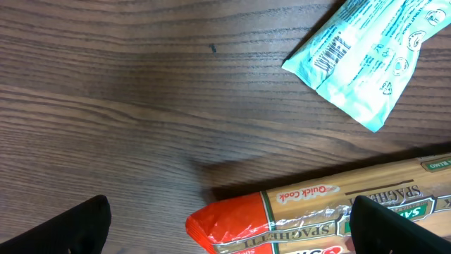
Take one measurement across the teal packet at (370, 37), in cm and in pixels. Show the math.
Real size ~ 6.9 cm
Edges: (335, 12), (414, 68)
Size in the image = sqrt((414 - 335)**2 + (68 - 12)**2) = 97 px
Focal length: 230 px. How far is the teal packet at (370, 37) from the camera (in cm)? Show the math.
Distance = focal length * real size / size in the image = 230 * 6.9 / 97 = 16.4 cm
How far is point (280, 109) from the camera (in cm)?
19.6
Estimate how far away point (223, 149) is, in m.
0.21
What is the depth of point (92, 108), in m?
0.20
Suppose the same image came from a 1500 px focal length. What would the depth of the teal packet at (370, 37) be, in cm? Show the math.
Distance = focal length * real size / size in the image = 1500 * 6.9 / 97 = 106.7 cm
